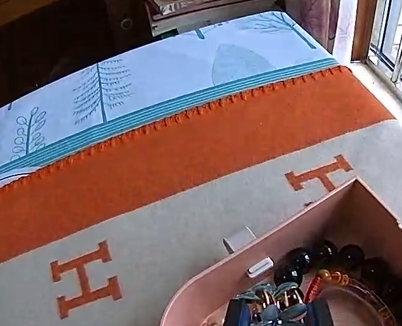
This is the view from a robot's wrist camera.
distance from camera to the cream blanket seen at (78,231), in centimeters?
25.5
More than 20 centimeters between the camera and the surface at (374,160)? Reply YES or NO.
YES
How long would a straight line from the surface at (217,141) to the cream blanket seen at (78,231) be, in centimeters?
12.2
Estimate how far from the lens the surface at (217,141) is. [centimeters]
28.6
